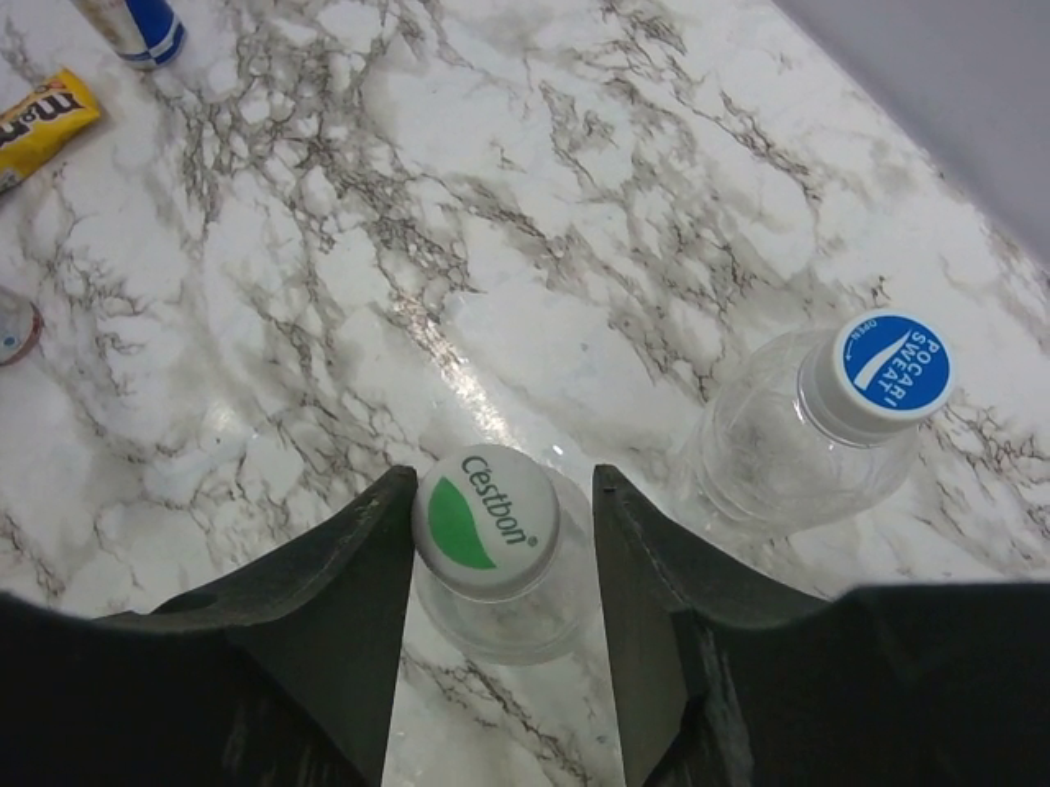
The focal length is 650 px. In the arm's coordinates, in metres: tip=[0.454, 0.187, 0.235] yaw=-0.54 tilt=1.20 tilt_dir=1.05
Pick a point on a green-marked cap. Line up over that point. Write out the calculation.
Green-marked cap: at (484, 522)
Spot straight below the gripper: (503, 482)
Gap right in the image ≈ -0.003 m
Gap up in the image ≈ -0.010 m
Image right, in the arm's axes = (cos(yaw), sin(yaw)) = (cos(-0.54), sin(-0.54)) = (0.858, -0.514)
Image up, in the arm's axes = (-sin(yaw), cos(yaw)) = (0.514, 0.858)
Move = gap right × image right + gap up × image up = -0.003 × (0.858, -0.514) + (-0.010) × (0.514, 0.858) = (-0.008, -0.007) m
New position = tip + move = (0.454, 0.187) + (-0.008, -0.007) = (0.446, 0.180) m
Length of the move = √((-0.008)² + (-0.007)²) = 0.011 m
Already lined up (within 0.02 m)? 0.011 < 0.02, so yes
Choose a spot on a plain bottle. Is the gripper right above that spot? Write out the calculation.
Plain bottle: at (785, 456)
Spot straight below the gripper: (503, 482)
Gap right in the image ≈ 0.079 m
Gap up in the image ≈ 0.014 m
Image right, in the arm's axes = (cos(yaw), sin(yaw)) = (cos(-0.54), sin(-0.54)) = (0.858, -0.514)
Image up, in the arm's axes = (-sin(yaw), cos(yaw)) = (0.514, 0.858)
Move = gap right × image right + gap up × image up = 0.079 × (0.858, -0.514) + 0.014 × (0.514, 0.858) = (0.075, -0.029) m
New position = tip + move = (0.454, 0.187) + (0.075, -0.029) = (0.529, 0.158) m
Length of the move = √(0.075² + (-0.029)²) = 0.080 m
Lined up (within 0.02 m)? 0.080 ≥ 0.02, so no
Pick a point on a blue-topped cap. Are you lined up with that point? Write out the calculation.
Blue-topped cap: at (886, 369)
Spot straight below the gripper: (503, 482)
Gap right in the image ≈ 0.091 m
Gap up in the image ≈ 0.023 m
Image right, in the arm's axes = (cos(yaw), sin(yaw)) = (cos(-0.54), sin(-0.54)) = (0.858, -0.514)
Image up, in the arm's axes = (-sin(yaw), cos(yaw)) = (0.514, 0.858)
Move = gap right × image right + gap up × image up = 0.091 × (0.858, -0.514) + 0.023 × (0.514, 0.858) = (0.090, -0.027) m
New position = tip + move = (0.454, 0.187) + (0.090, -0.027) = (0.544, 0.160) m
Length of the move = √(0.090² + (-0.027)²) = 0.094 m
Lined up (within 0.02 m)? 0.094 ≥ 0.02, so no
